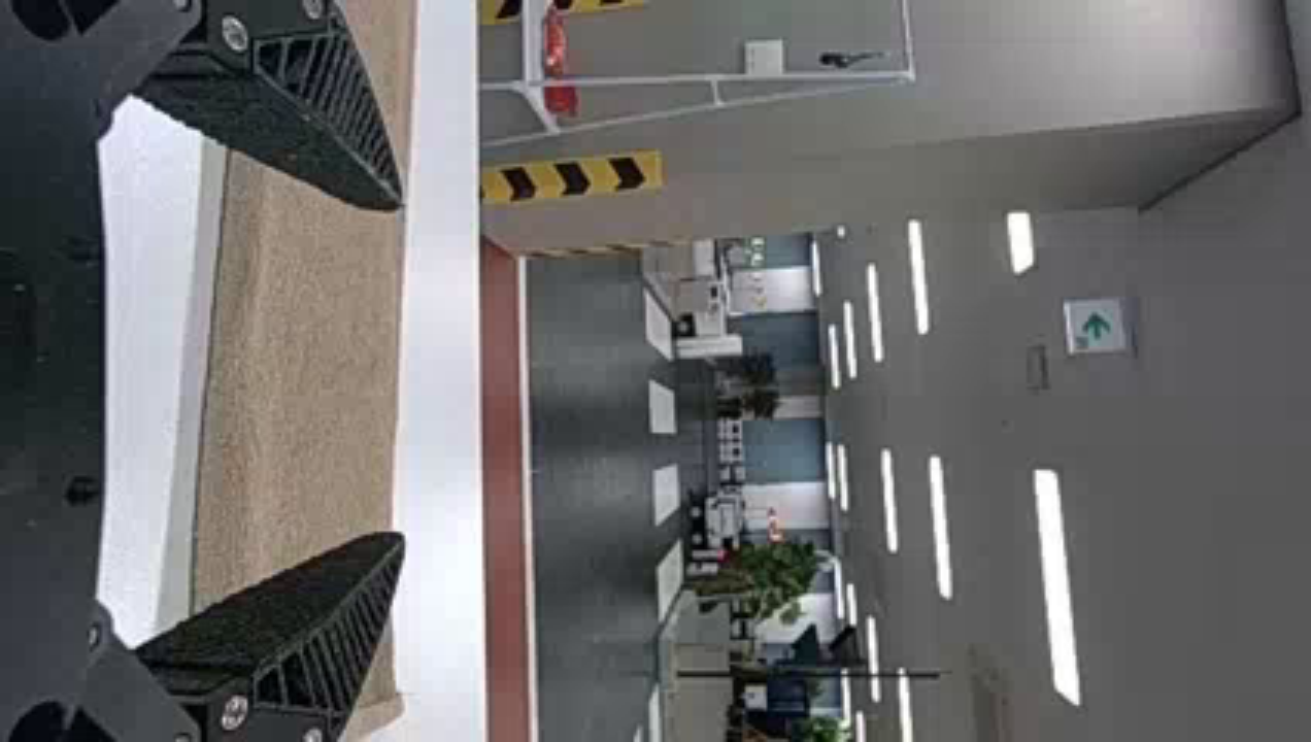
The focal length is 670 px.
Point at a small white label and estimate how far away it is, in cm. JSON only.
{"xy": [1096, 316], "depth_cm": 282.7}
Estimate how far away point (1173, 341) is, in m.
2.587
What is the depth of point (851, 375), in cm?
926.0
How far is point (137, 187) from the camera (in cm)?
28.9
